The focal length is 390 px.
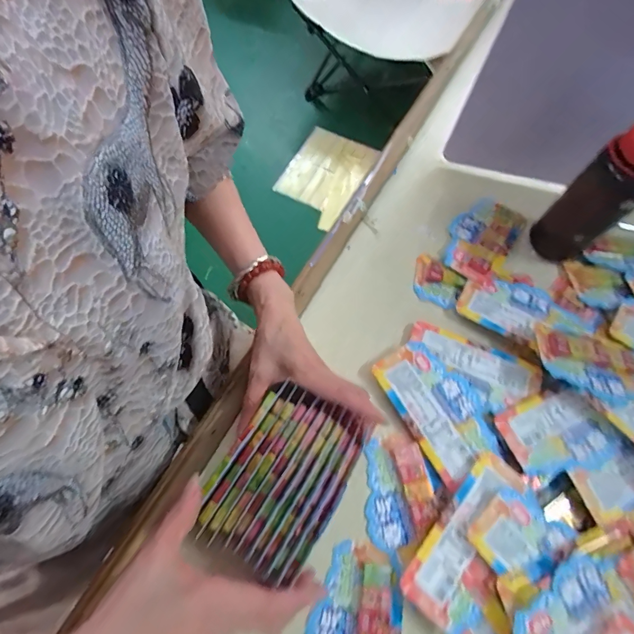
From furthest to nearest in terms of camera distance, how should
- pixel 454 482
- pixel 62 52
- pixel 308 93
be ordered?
1. pixel 308 93
2. pixel 454 482
3. pixel 62 52

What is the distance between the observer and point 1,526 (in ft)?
0.671

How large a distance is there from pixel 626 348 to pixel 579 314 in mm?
57

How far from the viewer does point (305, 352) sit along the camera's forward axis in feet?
1.192

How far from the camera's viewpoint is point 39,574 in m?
0.360

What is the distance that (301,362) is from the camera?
351 mm

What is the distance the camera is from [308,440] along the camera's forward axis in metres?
0.353

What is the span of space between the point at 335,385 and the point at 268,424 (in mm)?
73

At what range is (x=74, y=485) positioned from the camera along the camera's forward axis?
0.241 metres

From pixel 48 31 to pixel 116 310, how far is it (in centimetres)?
12.5

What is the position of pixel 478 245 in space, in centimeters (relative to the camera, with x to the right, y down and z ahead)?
(20.1, -8.9, 48.6)

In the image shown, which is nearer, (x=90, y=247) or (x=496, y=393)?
(x=90, y=247)

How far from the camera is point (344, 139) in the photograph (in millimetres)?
1473

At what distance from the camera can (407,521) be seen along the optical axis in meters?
0.361

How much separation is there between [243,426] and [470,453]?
0.223 meters

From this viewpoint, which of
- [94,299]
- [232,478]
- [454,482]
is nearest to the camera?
[94,299]

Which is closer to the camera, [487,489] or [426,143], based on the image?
[487,489]

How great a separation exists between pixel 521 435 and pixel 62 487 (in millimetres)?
386

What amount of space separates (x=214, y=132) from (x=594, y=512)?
46.9cm

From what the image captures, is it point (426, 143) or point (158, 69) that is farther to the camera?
point (426, 143)

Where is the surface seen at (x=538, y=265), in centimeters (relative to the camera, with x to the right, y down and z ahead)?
(27.6, -6.4, 48.5)

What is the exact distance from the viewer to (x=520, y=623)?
30.7cm

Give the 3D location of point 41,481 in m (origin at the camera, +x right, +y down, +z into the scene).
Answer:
(-0.152, 0.090, 0.215)
